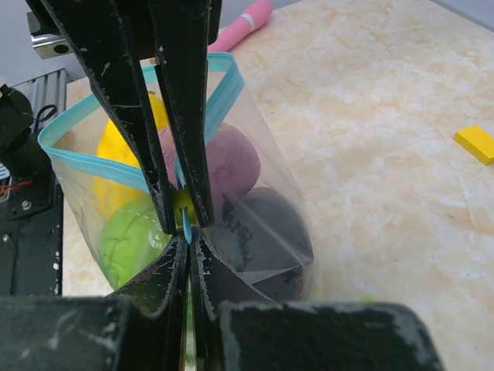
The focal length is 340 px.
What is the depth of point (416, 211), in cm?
36.0
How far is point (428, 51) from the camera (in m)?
0.515
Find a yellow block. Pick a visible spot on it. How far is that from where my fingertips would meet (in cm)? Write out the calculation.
Where the fingertips would meet: at (190, 234), depth ≈ 14.9 cm
Yellow block: at (482, 144), depth ≈ 37.9 cm
Ahead = object depth − fingertip depth = 37.9 − 14.9 = 23.0 cm
Right of the fingertips ≈ 32.9 cm
Down from the fingertips ≈ -7.0 cm
Straight-line distance = √(ahead² + right² + down²) = √(23.0² + 32.9² + (-7.0)²) = 40.7 cm
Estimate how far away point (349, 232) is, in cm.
36.4
